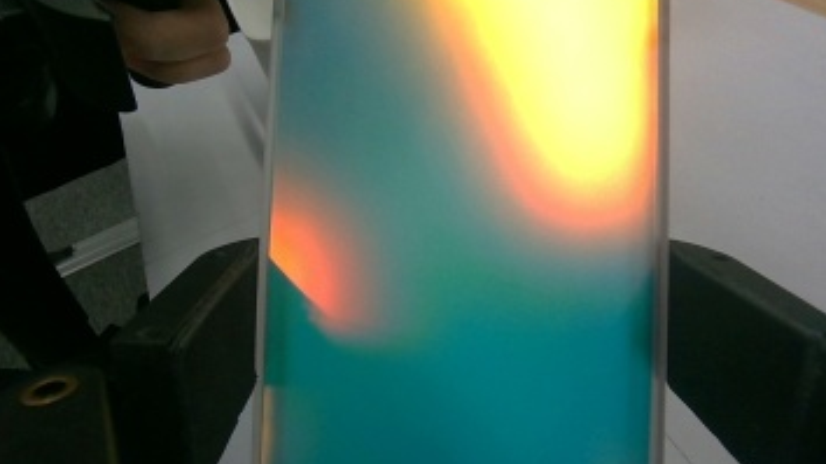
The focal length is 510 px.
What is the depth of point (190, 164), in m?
0.382
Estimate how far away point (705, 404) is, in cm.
8.0
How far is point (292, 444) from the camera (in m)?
0.082
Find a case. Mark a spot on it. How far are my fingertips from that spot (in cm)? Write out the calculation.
Where the fingertips would meet: at (450, 273), depth ≈ 11.2 cm
Case: at (465, 255), depth ≈ 8.1 cm
Forward = object depth − fingertip depth = 8.1 − 11.2 = -3.1 cm
Right of the fingertips ≈ 0.0 cm
Down from the fingertips ≈ -0.5 cm
Straight-line distance = √(forward² + right² + down²) = √((-3.1)² + 0.0² + (-0.5)²) = 3.1 cm
